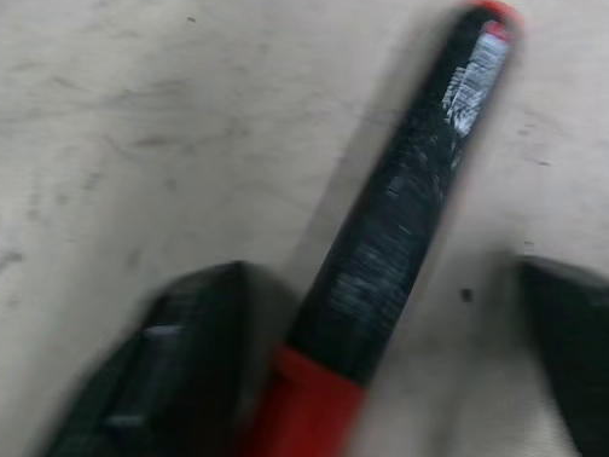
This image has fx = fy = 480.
From the camera, how far is the point at <523, 261> in cm? Round it. 9
Q: distance between the point at <523, 261> and the red marker at pixel <410, 194> in cm? Round it. 3
Quick one: depth of the red marker at pixel <410, 194> in cm? Round it. 10
Quick one: depth of the point at <407, 1> in cm? Round it. 13
How far away does the point at <325, 38> sit from the point where this was shot in cm? Round it. 13
